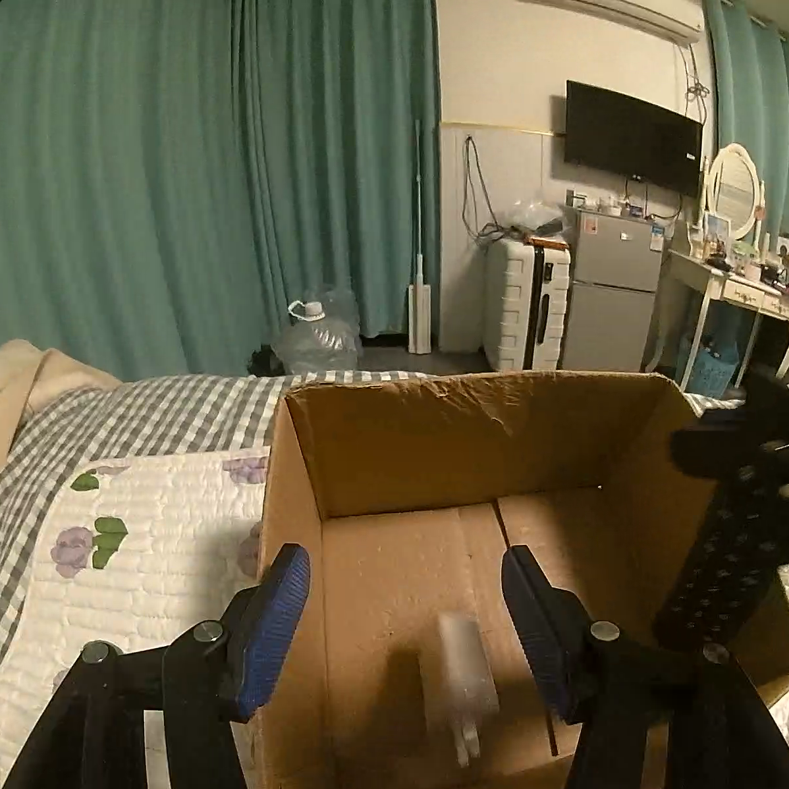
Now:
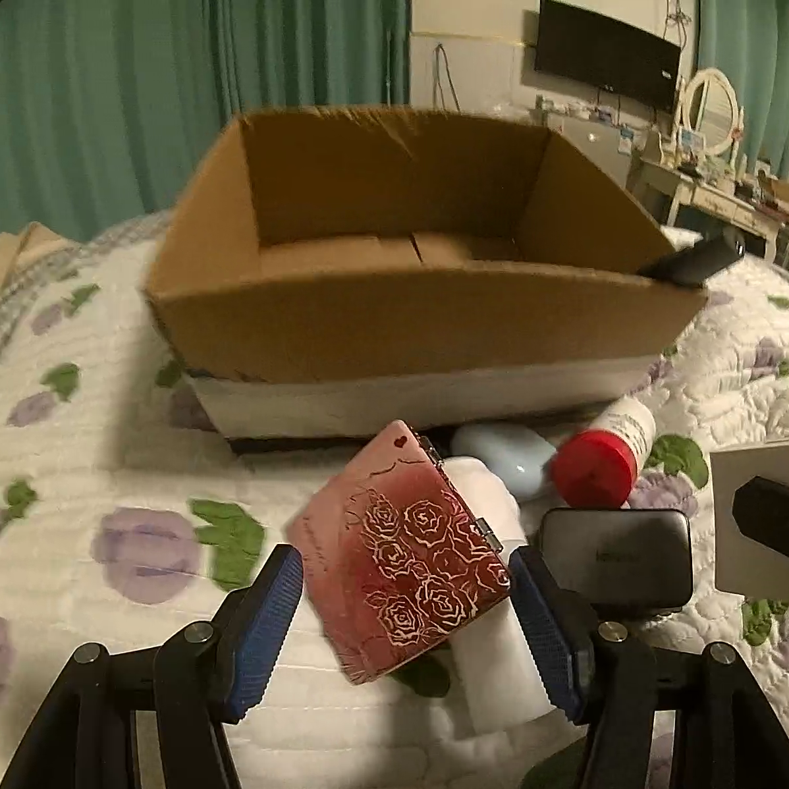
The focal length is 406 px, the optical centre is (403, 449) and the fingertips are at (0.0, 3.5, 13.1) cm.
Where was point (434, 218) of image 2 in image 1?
[519, 481]
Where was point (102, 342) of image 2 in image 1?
[147, 626]
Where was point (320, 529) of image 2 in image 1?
out of view
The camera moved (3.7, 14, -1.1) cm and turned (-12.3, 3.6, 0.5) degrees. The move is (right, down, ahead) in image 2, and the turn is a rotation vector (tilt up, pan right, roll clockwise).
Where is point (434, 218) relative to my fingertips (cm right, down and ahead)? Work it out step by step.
In image 1: (519, 481)
Lens distortion: too large to triangulate
Estimated depth ~ 27.0 cm
Right of the camera ~ 2.3 cm
Down from the camera ~ -17.4 cm
Offset = (right, down, depth) - fingertips = (2.3, -17.4, 27.0) - (0.0, 3.5, 13.1) = (2.3, -20.9, 13.9) cm
Between the fingers? no
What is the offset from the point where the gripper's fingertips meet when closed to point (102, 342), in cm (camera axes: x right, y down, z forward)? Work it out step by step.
In image 1: (147, 626)
Lens distortion: too large to triangulate
Estimated depth ~ 21.4 cm
Right of the camera ~ -20.6 cm
Down from the camera ~ -7.3 cm
Offset = (right, down, depth) - fingertips = (-20.6, -7.3, 21.4) - (0.0, 3.5, 13.1) = (-20.6, -10.8, 8.3) cm
Between the fingers? no
